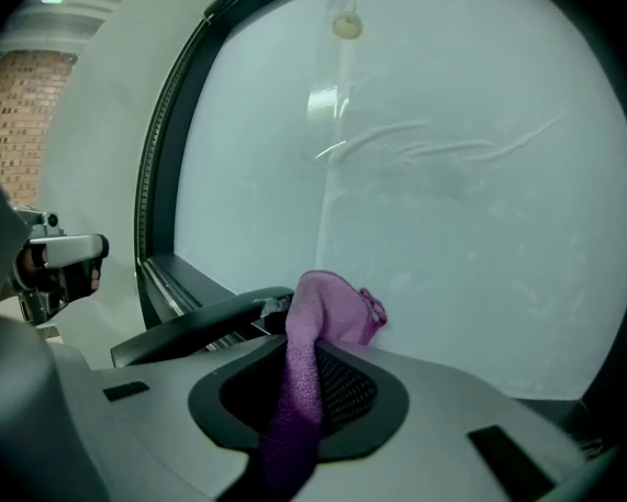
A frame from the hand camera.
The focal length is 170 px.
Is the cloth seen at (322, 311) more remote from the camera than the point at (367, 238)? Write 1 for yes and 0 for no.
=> 0
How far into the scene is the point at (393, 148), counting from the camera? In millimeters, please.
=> Somewhere near 118 mm.
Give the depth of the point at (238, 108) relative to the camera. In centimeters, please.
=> Around 21.0 cm.
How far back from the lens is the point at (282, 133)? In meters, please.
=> The depth is 0.170 m.
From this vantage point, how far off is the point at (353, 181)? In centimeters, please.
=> Estimated at 13.7 cm.
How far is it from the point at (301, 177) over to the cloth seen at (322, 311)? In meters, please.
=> roughly 0.129 m
